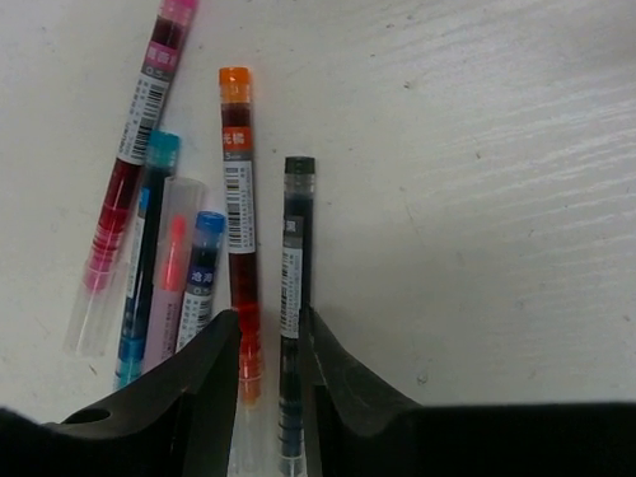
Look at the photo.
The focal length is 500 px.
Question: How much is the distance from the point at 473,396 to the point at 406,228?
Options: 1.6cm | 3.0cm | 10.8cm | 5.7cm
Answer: 5.7cm

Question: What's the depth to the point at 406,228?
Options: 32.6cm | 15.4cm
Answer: 15.4cm

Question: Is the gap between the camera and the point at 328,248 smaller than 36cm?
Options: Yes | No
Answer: Yes

